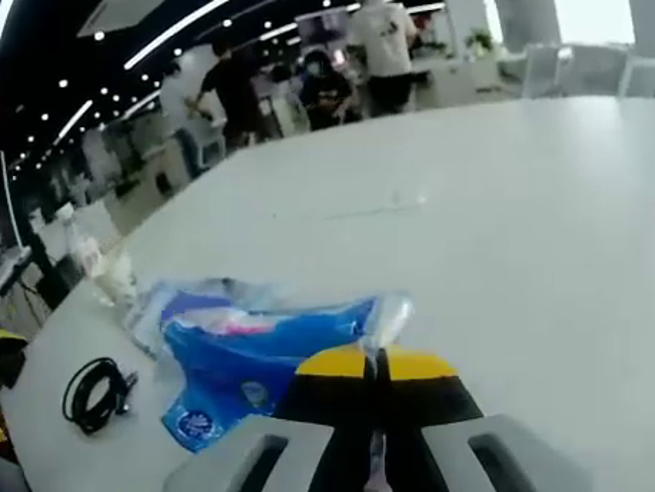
The nearer to the camera, of the spot at pixel (185, 33) and the spot at pixel (223, 129), is the spot at pixel (223, 129).
Measured from the camera, the spot at pixel (122, 129) is 13.9 ft away.
Between the spot at pixel (391, 166) and the spot at pixel (243, 155), the lens is nearest to the spot at pixel (391, 166).
The spot at pixel (140, 196) is at a depth of 14.3 ft.
From the viewpoint of this photo, the spot at pixel (558, 312) is 0.6 ft away.
distance from the spot at pixel (558, 312) to the spot at pixel (243, 155) is roughly 3.5 ft
